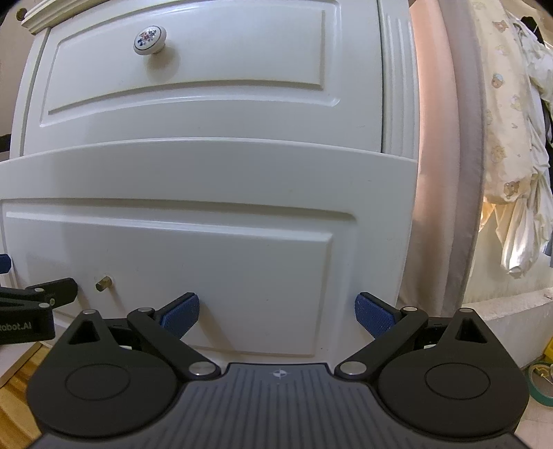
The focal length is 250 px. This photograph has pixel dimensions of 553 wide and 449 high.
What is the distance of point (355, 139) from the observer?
0.606 feet

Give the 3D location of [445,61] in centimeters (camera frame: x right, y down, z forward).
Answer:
(51.3, -52.8, 52.0)

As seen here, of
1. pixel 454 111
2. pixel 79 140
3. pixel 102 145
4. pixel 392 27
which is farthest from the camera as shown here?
pixel 454 111

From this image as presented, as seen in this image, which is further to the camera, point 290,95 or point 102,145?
point 290,95

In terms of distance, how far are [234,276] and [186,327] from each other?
1.45 inches

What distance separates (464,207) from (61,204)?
33.97 inches

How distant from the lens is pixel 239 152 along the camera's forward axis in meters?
0.116

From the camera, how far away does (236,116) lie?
18.0cm

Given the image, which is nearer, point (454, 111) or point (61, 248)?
point (61, 248)

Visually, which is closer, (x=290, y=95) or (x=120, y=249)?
(x=120, y=249)

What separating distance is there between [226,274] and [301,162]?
0.069m

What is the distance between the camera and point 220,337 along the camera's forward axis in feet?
0.469

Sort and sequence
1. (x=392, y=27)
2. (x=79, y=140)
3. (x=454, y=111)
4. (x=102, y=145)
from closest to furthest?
(x=102, y=145), (x=392, y=27), (x=79, y=140), (x=454, y=111)

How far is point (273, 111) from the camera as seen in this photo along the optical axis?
180mm

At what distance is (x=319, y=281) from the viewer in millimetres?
132

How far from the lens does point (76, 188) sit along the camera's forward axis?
0.395 feet

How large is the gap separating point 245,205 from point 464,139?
781 millimetres

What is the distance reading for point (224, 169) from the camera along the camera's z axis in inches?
4.65

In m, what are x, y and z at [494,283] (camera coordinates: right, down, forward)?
(1.013, 0.230, 0.861)

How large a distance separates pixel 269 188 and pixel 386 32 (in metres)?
0.192

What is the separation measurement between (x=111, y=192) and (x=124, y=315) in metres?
0.080

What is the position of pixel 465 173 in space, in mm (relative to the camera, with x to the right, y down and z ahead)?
(558, -181, 601)

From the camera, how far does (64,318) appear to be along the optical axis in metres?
0.149
